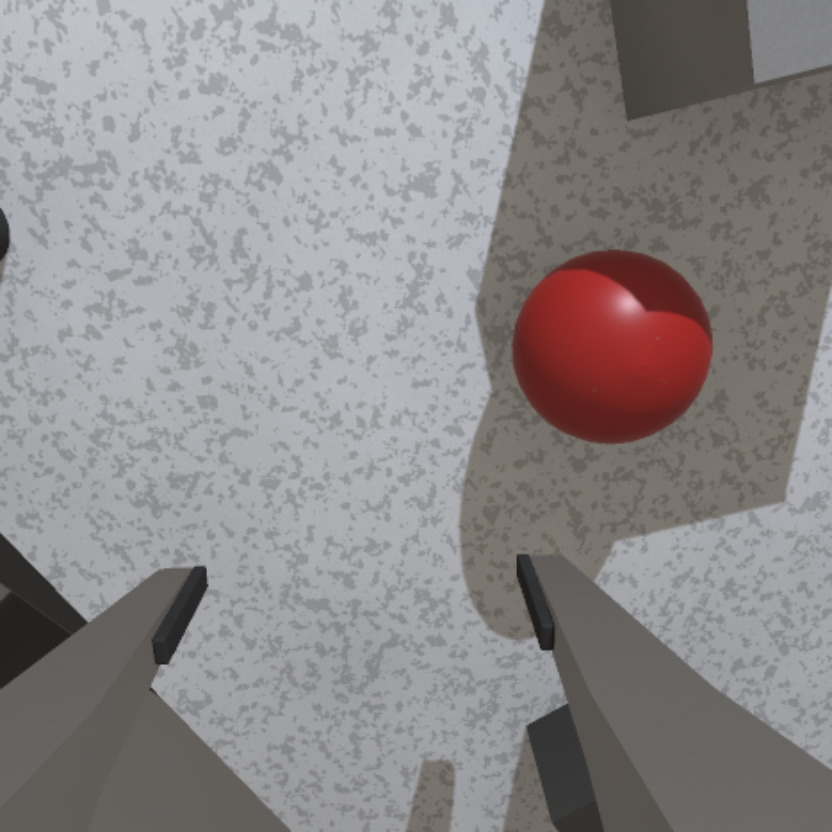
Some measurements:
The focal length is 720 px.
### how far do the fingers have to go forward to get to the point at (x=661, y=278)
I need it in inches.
around 0.4in

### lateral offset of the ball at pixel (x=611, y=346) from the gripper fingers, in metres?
0.049m right

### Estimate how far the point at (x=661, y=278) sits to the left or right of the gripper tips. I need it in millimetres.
60mm right

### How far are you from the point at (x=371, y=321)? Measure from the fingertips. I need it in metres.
around 0.062m

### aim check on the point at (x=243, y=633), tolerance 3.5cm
nope

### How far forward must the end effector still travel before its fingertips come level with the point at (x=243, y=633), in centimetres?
around 4.4cm

